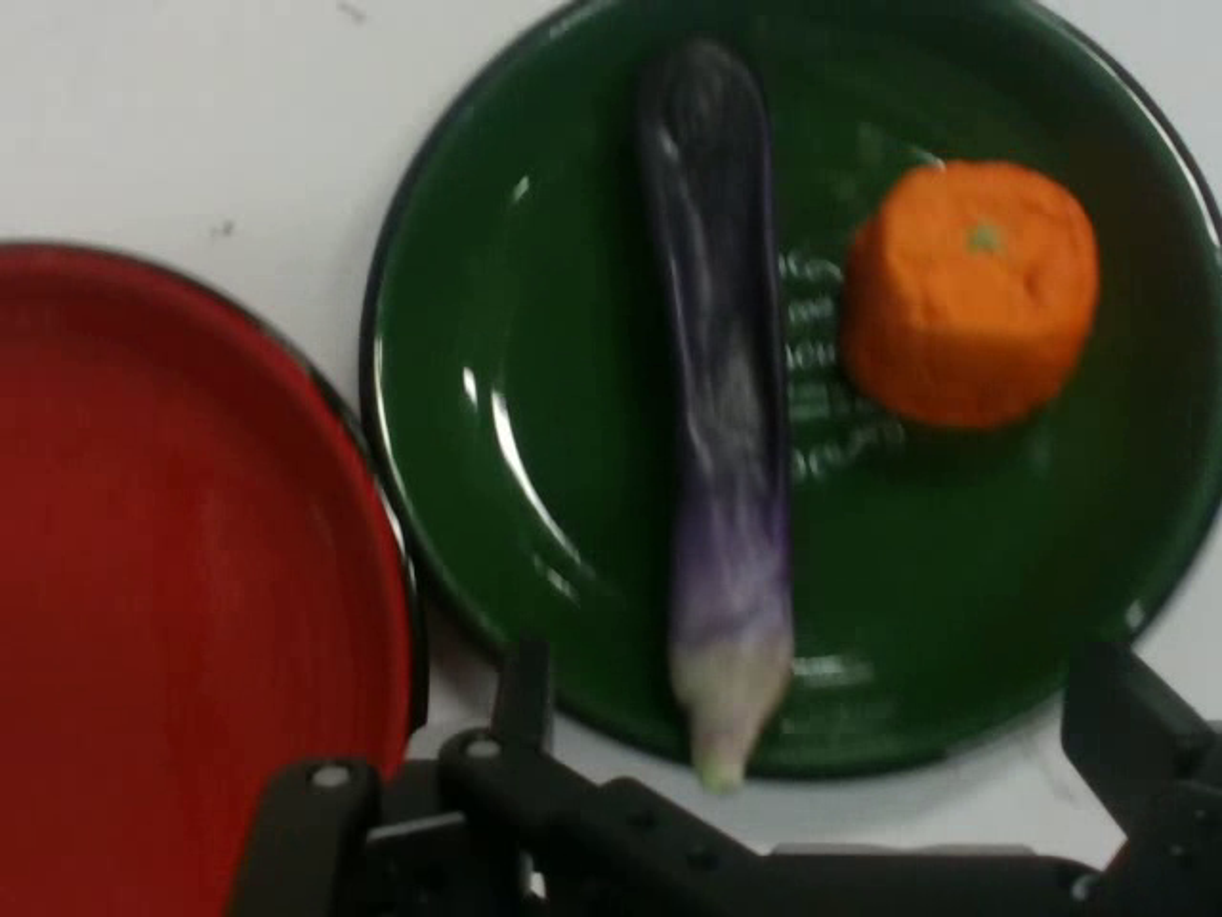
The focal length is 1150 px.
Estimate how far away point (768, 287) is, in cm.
29.5
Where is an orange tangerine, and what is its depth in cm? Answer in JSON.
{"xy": [972, 289], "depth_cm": 26.9}
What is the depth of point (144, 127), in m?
0.360
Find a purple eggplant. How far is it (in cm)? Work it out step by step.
Position in the image: (722, 421)
Opposite edges: (697, 39), (742, 780)
Span in pixels = √((742 − 697)² + (780 − 39)²) = 742 px
True span ≈ 19.3 cm
Distance = focal length × true span / span in pixels = 1150 × 19.3 / 742 = 29.9 cm
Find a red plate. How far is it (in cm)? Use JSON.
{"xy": [172, 612], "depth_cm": 32.1}
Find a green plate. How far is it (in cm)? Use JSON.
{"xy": [518, 480], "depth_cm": 31.6}
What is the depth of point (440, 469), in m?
0.304
